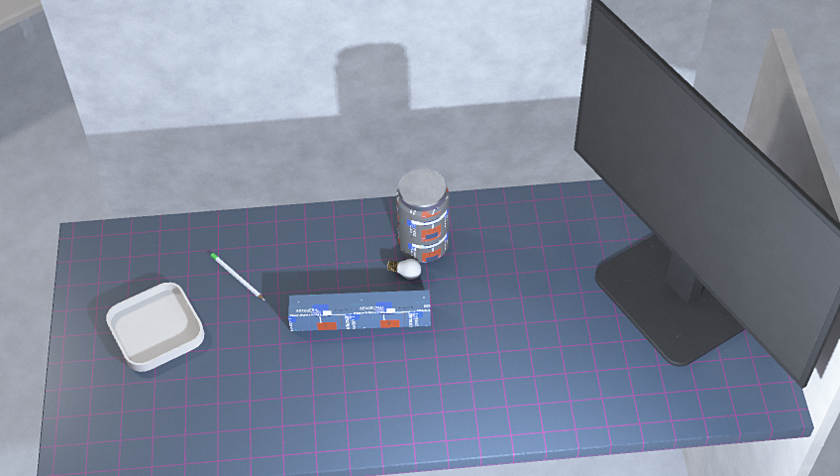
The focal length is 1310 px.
The box near (360,310) sits 203 centimetres from the camera.
Measured point to point, the jar near (423,215) and the pencil near (237,276) are 33 centimetres apart.
The real-world distance between the bulb near (406,268) and the box near (360,310) is approximately 12 centimetres.
Along the camera's viewing axis, the spot at (83,148) is 335 centimetres out.
The depth at the pencil near (237,276) is 211 centimetres.
